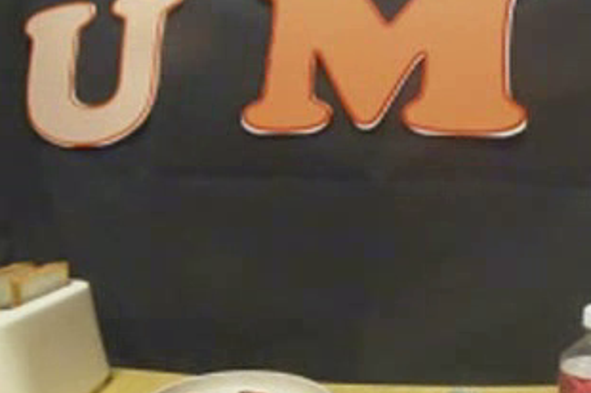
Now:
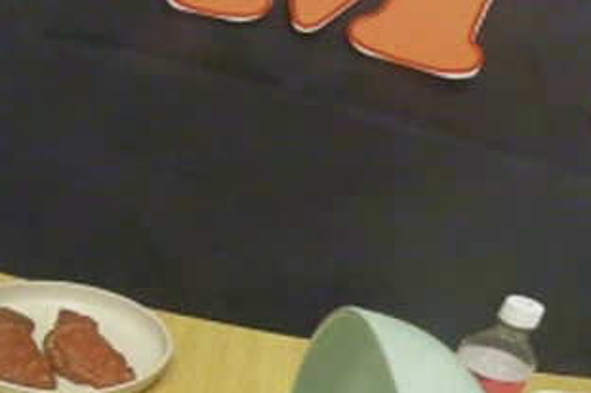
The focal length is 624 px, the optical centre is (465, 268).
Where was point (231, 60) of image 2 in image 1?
[319, 165]
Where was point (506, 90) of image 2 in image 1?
[558, 133]
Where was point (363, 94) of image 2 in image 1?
[439, 168]
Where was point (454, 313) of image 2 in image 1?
out of view
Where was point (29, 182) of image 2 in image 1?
[182, 303]
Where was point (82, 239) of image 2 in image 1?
[251, 333]
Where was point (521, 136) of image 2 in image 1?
out of view
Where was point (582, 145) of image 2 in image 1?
out of view
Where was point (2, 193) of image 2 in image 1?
[162, 317]
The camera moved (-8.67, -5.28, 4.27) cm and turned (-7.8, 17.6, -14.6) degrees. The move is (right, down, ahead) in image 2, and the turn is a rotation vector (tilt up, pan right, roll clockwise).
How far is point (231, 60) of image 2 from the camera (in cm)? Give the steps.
Match in image 1: (319, 165)
Lens distortion: too large to triangulate
Depth by eye: about 55.5 cm
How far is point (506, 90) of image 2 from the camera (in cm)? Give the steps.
Match in image 1: (558, 133)
Lens distortion: too large to triangulate
Depth by eye: about 62.5 cm
